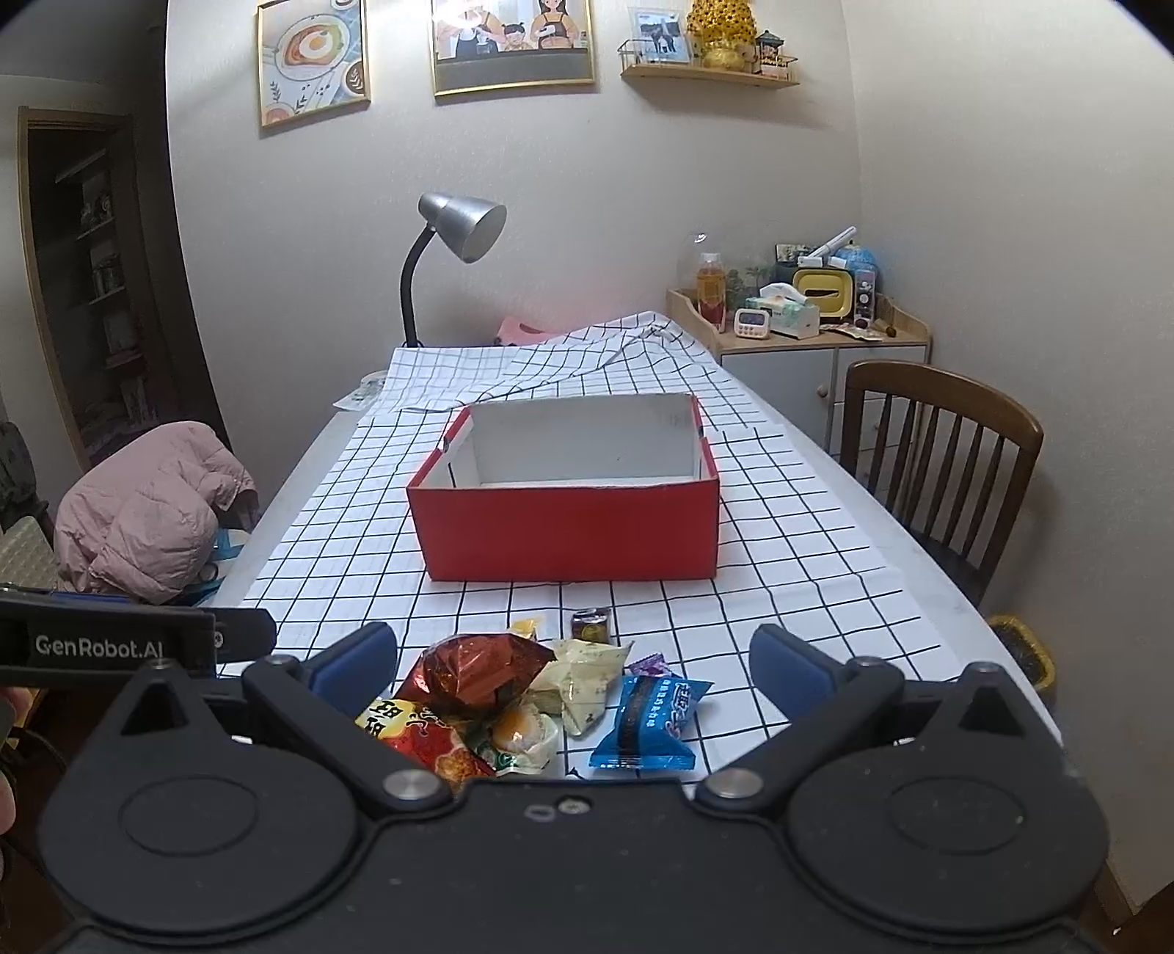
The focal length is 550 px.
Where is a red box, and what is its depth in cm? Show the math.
Location: (544, 492)
Edge pixels: (407, 493), (718, 485)
Apparent size = sqrt((718 - 407)^2 + (493 - 485)^2) = 311 px
True size ≈ 27.9 cm
Depth = focal length * true size / apparent size = 550 * 27.9 / 311 = 49.3 cm
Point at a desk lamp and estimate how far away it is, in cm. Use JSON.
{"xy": [467, 223], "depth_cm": 94.9}
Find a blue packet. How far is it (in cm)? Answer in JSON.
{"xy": [654, 713], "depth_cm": 33.8}
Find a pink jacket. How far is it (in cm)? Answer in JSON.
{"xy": [136, 525], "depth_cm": 88.2}
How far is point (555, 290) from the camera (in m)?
1.315
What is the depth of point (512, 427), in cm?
68.1
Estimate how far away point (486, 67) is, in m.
1.001
